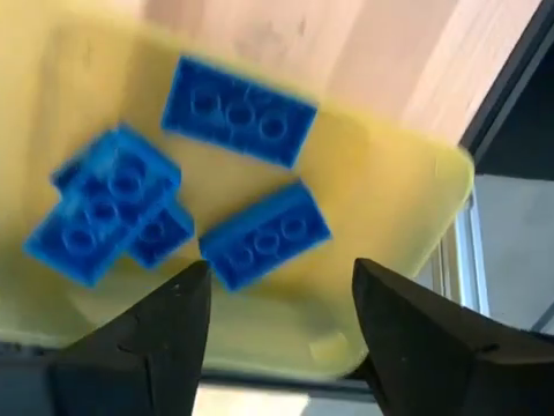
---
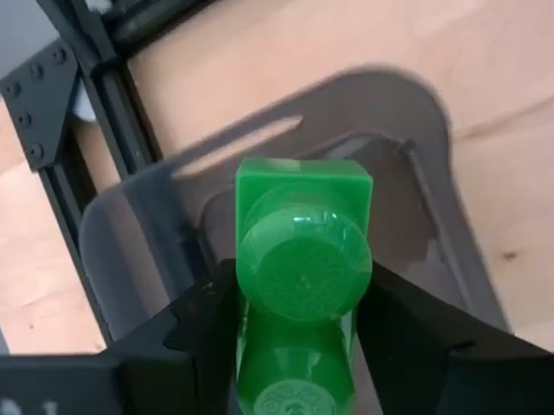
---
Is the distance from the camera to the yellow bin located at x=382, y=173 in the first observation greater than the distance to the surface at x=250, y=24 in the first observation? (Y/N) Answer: Y
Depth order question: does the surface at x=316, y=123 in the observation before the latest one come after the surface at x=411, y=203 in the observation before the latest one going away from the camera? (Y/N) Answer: N
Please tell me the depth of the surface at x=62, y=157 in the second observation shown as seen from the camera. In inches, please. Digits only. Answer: 8.3
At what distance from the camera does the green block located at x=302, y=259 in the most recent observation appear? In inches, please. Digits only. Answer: 2.9
